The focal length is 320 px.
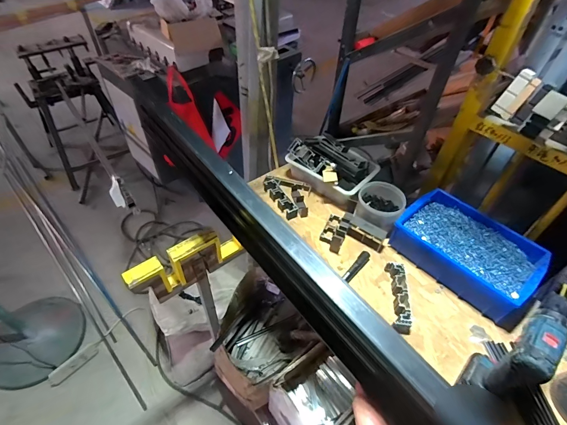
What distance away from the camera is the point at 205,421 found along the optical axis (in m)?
1.391

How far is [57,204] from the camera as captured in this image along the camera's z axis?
2255mm

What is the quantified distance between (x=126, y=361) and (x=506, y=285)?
1.578 meters

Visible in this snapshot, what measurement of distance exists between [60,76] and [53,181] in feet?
2.530

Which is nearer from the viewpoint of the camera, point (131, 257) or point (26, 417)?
point (26, 417)

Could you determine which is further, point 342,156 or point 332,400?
point 332,400

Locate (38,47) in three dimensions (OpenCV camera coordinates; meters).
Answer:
(-1.543, -1.036, 2.021)

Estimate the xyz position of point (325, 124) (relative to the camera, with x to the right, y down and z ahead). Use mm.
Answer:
(134, -283, 1033)

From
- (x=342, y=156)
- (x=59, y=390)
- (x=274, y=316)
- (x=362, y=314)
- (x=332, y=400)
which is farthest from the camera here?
(x=59, y=390)

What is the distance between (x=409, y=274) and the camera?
0.764 meters

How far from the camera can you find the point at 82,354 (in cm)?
153.6

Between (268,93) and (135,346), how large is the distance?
4.441ft

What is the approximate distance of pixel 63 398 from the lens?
4.768 ft

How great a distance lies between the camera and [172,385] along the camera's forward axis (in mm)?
1483

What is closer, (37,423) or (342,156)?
(342,156)

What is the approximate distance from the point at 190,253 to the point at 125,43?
5.317 ft

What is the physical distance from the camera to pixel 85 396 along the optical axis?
146.6 cm

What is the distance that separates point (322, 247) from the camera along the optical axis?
0.822m

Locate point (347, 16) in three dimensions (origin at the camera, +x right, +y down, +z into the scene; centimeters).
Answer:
(16.0, -48.7, 79.8)

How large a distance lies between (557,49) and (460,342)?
679 mm

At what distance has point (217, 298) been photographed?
1477mm

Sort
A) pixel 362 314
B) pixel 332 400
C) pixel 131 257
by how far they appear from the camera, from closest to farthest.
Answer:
pixel 362 314 → pixel 332 400 → pixel 131 257

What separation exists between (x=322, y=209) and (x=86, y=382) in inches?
56.08
